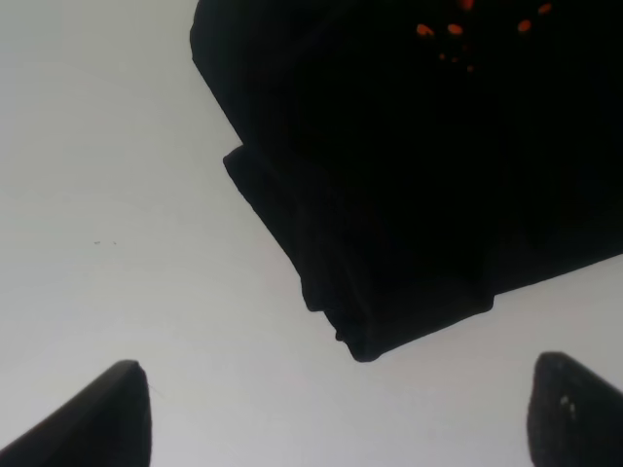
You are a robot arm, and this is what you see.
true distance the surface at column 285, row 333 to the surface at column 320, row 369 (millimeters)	24
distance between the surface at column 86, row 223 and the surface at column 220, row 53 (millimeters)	109
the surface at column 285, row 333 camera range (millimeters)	287
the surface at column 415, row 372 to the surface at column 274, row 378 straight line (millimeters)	68
